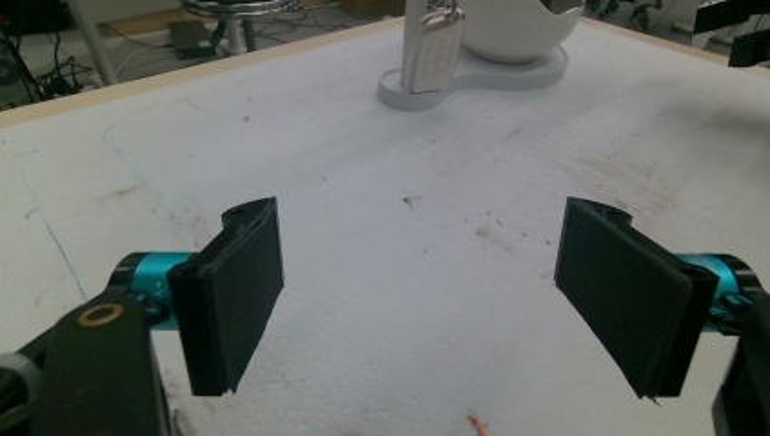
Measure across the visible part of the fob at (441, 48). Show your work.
Physical size ~ 4.0 cm
Opposite edges: (413, 42), (459, 52)
Size in pixels = sqrt((459 - 413)**2 + (52 - 42)**2) = 47 px
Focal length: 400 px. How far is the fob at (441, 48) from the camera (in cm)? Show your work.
Depth = focal length * physical size / size in pixels = 400 * 4.0 / 47 = 34.0 cm
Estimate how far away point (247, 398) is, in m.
0.158
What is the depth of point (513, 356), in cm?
17.9
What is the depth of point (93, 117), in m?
0.307
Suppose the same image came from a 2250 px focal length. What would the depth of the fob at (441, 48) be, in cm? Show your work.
Depth = focal length * physical size / size in pixels = 2250 * 4.0 / 47 = 191.5 cm
